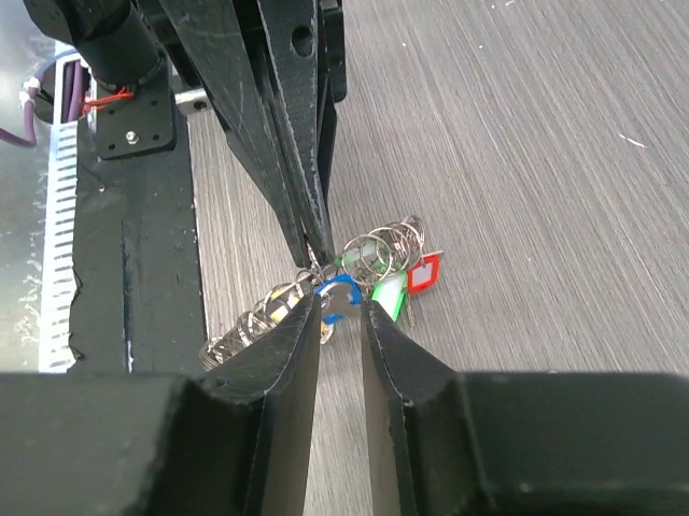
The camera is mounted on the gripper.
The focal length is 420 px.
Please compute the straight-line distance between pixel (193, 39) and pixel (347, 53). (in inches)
Approximately 12.0 in.
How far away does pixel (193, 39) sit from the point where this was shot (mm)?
Approximately 130 mm.
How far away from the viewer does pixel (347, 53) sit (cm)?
Approximately 40.3 cm.
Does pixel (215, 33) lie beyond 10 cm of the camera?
Yes.
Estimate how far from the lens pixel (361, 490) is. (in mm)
Approximately 269 mm.
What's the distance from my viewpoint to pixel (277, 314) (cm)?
Approximately 17.9 cm.
